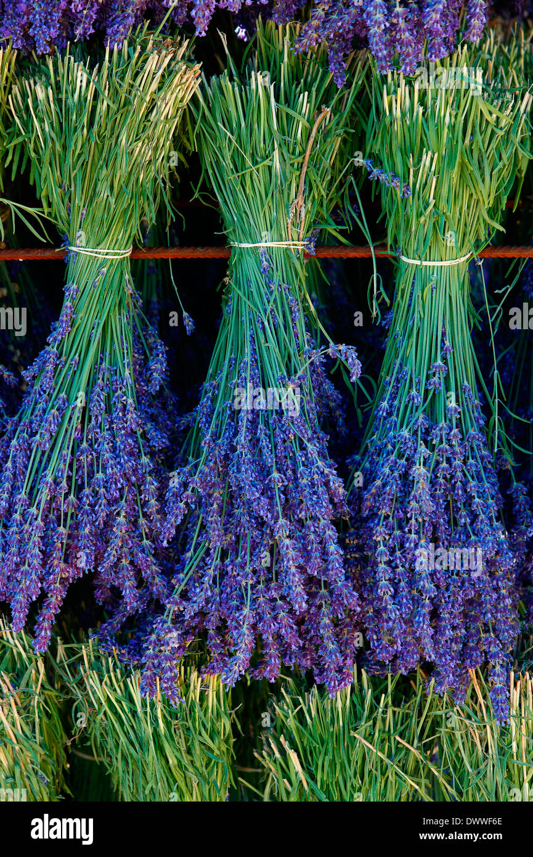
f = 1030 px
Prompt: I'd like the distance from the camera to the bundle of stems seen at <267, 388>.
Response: Approximately 64.0 cm.

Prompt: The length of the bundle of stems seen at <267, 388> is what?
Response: close to 40.0 cm

